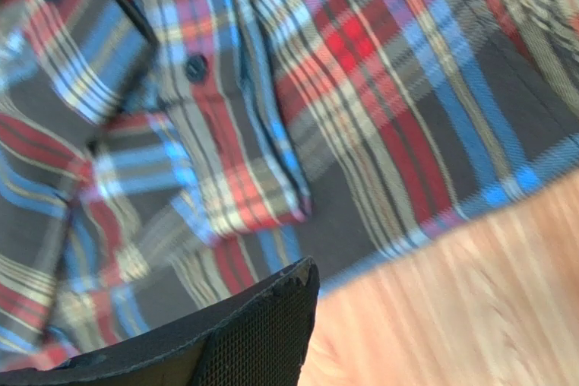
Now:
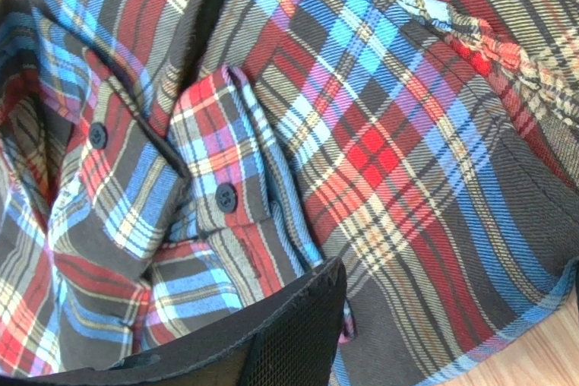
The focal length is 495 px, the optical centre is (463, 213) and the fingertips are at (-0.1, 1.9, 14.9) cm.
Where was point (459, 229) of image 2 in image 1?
[435, 118]
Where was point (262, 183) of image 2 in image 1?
[236, 57]
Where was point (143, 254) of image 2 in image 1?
[96, 119]
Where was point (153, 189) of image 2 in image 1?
[116, 50]
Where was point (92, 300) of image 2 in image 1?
[26, 166]
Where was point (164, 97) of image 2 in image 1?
out of view
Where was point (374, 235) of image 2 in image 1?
[343, 119]
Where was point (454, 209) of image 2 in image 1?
[431, 99]
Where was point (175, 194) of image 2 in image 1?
[140, 58]
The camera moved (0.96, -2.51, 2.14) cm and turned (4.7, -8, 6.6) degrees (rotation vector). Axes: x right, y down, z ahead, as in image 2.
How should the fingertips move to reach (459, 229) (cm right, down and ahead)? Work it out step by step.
Same point in image 1: (435, 118)
Lens distortion: small
With the camera's turn undone = (435, 118) rotated by (-4.7, 8, -6.6) degrees = (496, 159)
Parallax in y = 159 - 229 = -70 px
Pixels from centre = 159 - 213 = -54 px
Depth = (focal length * move down - pixels from centre * move ahead) / parallax = (495 * (-2.51) - (-54) * 2.14) / (-70) = (-1242.45 - (-115.56)) / (-70) = -1126.89 / (-70) = 16.1 cm
Right of the camera = (x - centre x) * depth / focal length = (459 - 463) * 16.1 / 495 = -0.1 cm
Down from the camera = (y - centre y) * depth / focal length = (229 - 213) * 16.1 / 495 = 0.5 cm
Offset = (right, down, depth) - fingertips = (-0.1, 0.5, 16.1) - (-0.1, 1.9, 14.9) = (0.0, -1.4, 1.2) cm
Is that point where the fingertips would close? no
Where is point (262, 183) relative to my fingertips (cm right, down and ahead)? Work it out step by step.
Same point in image 1: (236, 57)
Lens distortion: small
With the camera's turn undone = (236, 57) rotated by (-4.7, 8, -6.6) degrees = (306, 129)
Parallax in y = 129 - 183 = -54 px
Pixels from centre = 129 - 213 = -84 px
Depth = (focal length * move down - pixels from centre * move ahead) / parallax = (495 * (-2.51) - (-84) * 2.14) / (-54) = (-1242.45 - (-179.76)) / (-54) = -1062.69 / (-54) = 19.7 cm
Right of the camera = (x - centre x) * depth / focal length = (262 - 463) * 19.7 / 495 = -8.0 cm
Down from the camera = (y - centre y) * depth / focal length = (183 - 213) * 19.7 / 495 = -1.2 cm
Offset = (right, down, depth) - fingertips = (-8.0, -1.2, 19.7) - (-0.1, 1.9, 14.9) = (-7.9, -3.1, 4.8) cm
Is that point where the fingertips would close? no
